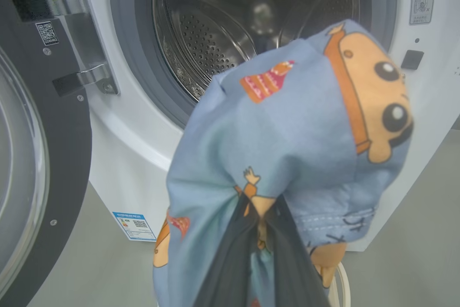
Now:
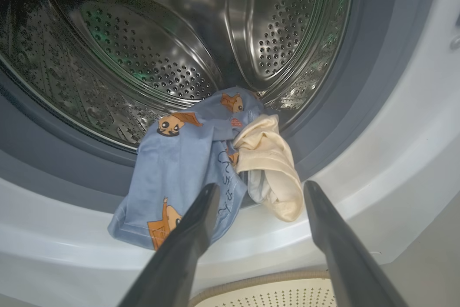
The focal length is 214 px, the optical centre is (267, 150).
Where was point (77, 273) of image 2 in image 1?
[153, 169]
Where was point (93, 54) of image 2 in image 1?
[178, 44]
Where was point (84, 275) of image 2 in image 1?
[156, 172]
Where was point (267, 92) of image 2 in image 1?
hidden
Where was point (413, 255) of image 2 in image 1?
[381, 252]
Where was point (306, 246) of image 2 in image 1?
hidden
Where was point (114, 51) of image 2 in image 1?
[192, 45]
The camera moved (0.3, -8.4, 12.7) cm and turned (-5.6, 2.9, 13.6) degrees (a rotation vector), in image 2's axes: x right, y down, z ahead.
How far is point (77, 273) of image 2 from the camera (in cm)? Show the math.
Same point in image 1: (153, 169)
Lens distortion: too large to triangulate
Estimated depth ≈ 20.7 cm
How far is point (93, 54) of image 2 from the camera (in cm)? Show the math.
Same point in image 1: (178, 44)
Lens distortion: too large to triangulate
Estimated depth ≈ 40.0 cm
